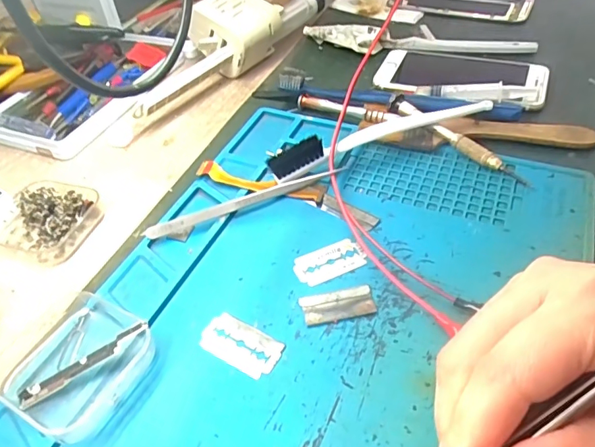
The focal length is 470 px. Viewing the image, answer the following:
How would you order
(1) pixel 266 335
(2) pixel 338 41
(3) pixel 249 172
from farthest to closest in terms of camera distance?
(2) pixel 338 41 > (3) pixel 249 172 > (1) pixel 266 335

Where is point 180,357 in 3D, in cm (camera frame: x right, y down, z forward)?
(-6.0, 6.8, 23.9)

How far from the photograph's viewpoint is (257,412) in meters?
0.219

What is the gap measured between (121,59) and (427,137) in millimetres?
314

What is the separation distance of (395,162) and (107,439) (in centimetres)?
24.5

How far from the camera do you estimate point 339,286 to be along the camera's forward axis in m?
0.265

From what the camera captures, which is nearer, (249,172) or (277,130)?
(249,172)

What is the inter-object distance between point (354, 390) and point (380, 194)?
0.453 ft

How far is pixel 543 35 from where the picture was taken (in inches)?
17.73

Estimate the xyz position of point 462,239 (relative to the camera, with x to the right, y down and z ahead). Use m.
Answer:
(0.097, 0.010, 0.285)

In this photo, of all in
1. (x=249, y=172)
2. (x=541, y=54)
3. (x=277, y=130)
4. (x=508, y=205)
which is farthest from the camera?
(x=541, y=54)

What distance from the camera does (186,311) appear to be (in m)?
0.257

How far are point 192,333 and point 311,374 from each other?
0.067 metres

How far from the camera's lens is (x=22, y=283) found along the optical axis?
0.935 ft

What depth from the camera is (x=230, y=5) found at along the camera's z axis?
0.430 metres

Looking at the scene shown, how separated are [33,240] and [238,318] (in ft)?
0.517

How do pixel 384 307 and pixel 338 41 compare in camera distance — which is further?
pixel 338 41

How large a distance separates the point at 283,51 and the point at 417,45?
0.427ft

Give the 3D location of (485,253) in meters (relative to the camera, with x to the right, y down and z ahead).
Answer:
(0.108, 0.017, 0.276)

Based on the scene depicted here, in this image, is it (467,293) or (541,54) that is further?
(541,54)

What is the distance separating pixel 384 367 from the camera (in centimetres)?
23.1

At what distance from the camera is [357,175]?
332 millimetres

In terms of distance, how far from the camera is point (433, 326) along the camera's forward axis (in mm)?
244
